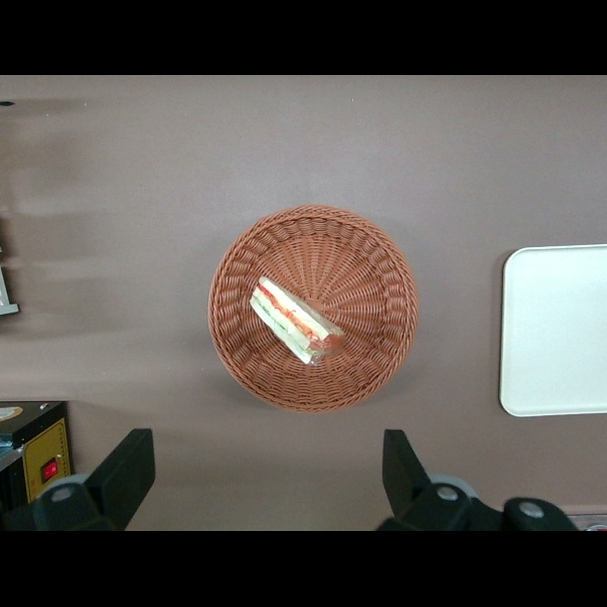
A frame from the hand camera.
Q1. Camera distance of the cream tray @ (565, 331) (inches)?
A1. 23.6

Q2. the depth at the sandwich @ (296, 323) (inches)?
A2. 19.7

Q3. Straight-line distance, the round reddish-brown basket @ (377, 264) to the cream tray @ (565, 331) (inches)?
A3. 12.3

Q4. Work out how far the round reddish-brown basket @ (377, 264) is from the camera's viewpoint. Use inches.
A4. 22.5

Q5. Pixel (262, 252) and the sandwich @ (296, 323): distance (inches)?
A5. 5.3

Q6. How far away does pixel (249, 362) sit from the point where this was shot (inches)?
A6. 22.9

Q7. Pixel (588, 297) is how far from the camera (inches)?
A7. 23.3

